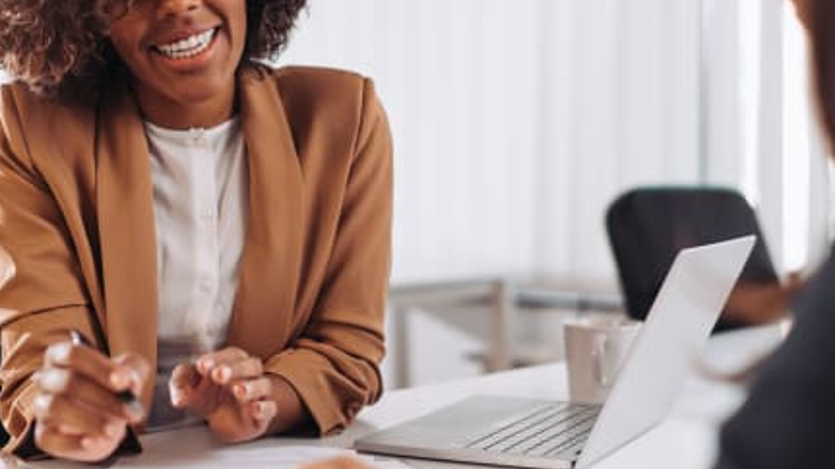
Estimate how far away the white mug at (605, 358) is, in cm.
149.6
